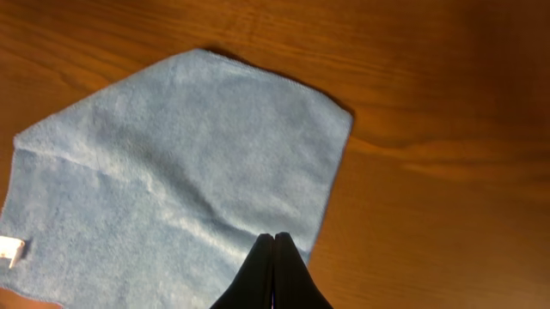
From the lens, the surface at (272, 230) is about 271 millimeters away.
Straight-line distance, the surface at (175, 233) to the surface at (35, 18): 258 millimeters.
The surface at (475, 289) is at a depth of 267 millimeters.
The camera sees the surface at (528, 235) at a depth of 261 millimeters.
